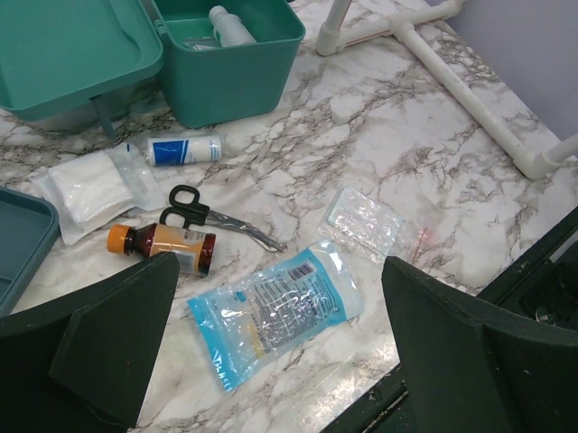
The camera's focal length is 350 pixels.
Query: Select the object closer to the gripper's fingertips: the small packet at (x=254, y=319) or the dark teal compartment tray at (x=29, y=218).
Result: the small packet
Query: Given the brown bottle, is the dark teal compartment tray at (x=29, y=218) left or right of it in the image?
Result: left
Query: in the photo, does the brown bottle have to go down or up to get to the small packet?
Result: down
